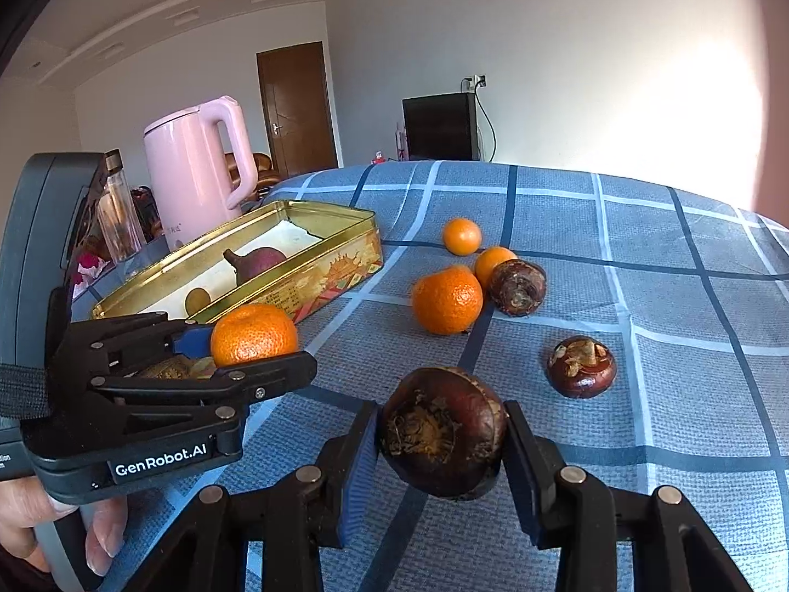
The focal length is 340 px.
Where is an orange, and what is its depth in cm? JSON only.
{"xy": [447, 299], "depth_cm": 20.6}
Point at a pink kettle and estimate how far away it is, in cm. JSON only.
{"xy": [191, 183], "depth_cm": 35.0}
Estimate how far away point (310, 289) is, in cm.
25.0
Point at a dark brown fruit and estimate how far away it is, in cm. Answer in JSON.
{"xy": [440, 430], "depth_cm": 9.7}
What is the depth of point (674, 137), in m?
0.849
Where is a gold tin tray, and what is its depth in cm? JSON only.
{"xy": [346, 255], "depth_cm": 27.0}
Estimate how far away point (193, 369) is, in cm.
18.4
